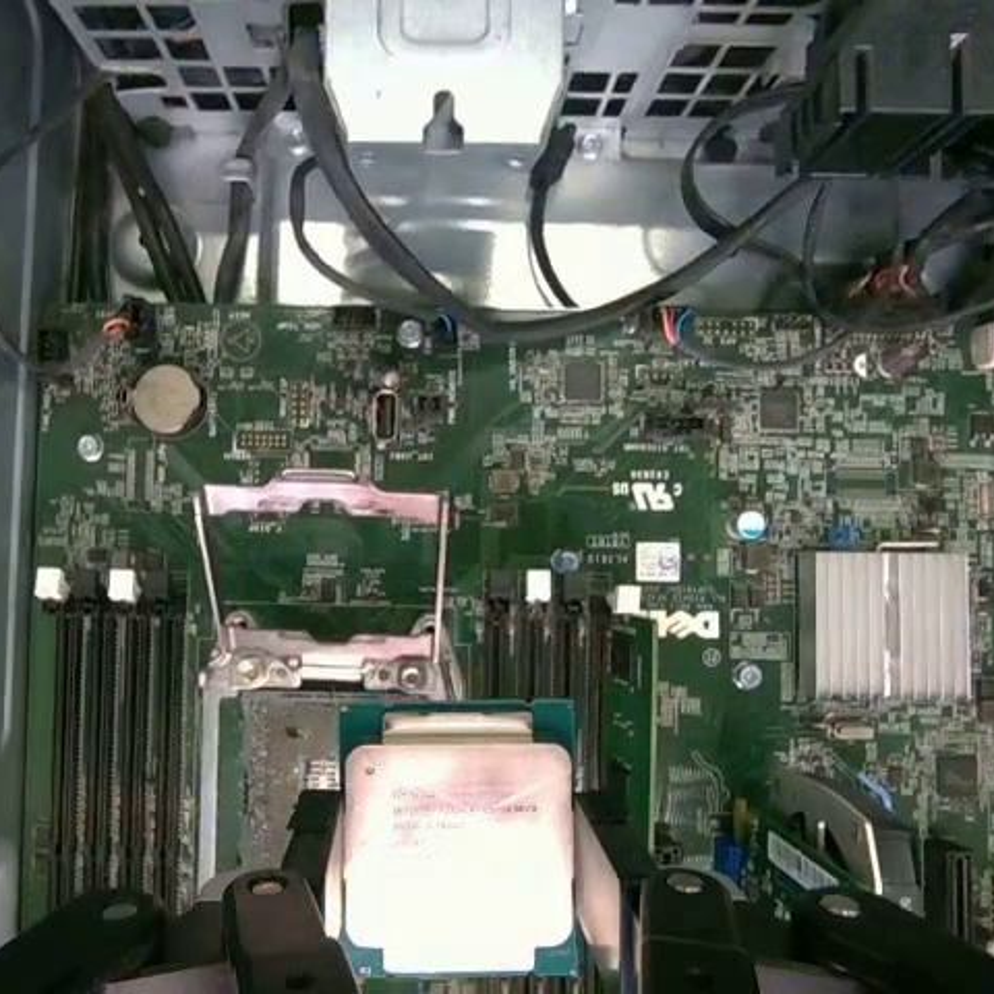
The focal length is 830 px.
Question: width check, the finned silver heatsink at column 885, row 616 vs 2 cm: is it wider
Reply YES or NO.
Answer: YES.

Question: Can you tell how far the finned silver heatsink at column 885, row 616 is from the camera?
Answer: Roughly 22.7 cm.

